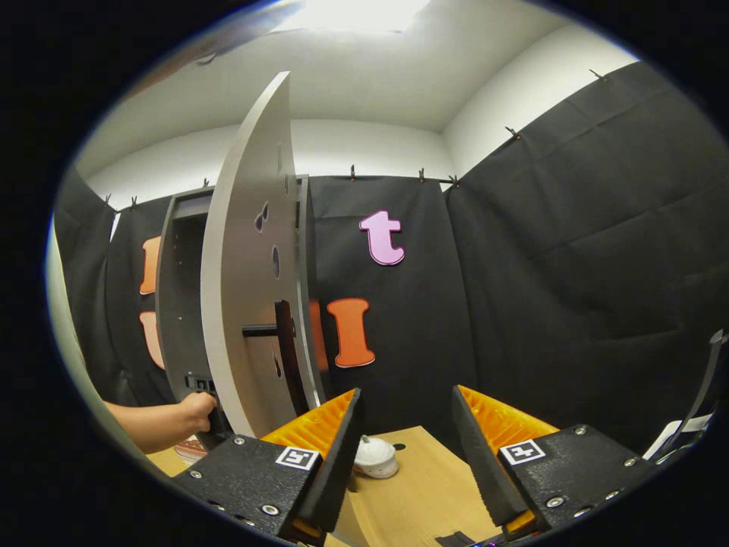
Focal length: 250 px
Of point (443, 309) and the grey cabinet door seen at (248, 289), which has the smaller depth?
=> The grey cabinet door seen at (248, 289)
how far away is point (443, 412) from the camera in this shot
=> 85 cm
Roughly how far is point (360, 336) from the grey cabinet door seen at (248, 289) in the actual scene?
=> 76 cm
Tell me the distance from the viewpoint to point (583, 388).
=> 48 cm
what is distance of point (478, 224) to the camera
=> 110 cm
